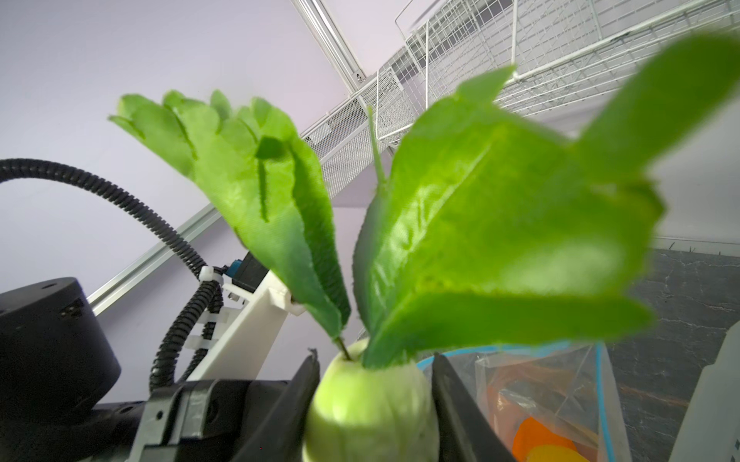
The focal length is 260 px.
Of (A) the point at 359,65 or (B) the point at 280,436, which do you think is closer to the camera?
(B) the point at 280,436

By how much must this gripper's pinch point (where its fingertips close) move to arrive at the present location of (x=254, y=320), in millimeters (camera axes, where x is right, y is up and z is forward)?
(-72, -6, 66)

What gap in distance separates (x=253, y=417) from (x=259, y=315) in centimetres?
5.1

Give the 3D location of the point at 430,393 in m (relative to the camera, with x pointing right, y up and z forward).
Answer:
(0.016, -0.047, 0.076)

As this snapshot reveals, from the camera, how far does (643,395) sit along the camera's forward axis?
25.8 cm

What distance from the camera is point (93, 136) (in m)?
0.412

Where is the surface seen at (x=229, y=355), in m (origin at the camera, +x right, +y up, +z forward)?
(-0.083, -0.072, 0.148)

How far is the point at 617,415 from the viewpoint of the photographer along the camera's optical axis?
25.8 centimetres

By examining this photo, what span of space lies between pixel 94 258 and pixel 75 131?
187mm

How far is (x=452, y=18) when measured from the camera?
354 millimetres

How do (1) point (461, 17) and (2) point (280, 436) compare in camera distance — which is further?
(1) point (461, 17)

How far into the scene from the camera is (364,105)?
59.5 cm

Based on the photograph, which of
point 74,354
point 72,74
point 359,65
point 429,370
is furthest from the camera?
point 359,65

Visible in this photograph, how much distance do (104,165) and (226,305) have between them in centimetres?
43.2

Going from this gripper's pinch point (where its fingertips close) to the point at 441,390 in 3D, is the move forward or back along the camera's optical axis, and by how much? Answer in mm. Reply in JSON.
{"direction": "back", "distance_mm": 17}

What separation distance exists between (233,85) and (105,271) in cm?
37.1

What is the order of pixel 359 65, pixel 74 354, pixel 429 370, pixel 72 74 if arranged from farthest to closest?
pixel 359 65 > pixel 72 74 > pixel 74 354 > pixel 429 370

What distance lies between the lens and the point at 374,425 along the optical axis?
6.5 cm

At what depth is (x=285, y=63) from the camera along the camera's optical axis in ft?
1.792

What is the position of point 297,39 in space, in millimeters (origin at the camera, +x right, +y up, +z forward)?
(-164, 367, 556)

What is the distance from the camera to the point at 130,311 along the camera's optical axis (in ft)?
1.451

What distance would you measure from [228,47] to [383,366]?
619 mm

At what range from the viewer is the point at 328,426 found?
6.7cm

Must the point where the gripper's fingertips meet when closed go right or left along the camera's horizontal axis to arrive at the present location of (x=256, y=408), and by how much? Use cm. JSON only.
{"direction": "left", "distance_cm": 5.7}

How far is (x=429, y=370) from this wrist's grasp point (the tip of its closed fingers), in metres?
0.023

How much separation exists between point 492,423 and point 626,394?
0.455 ft

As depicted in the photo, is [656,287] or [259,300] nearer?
[259,300]
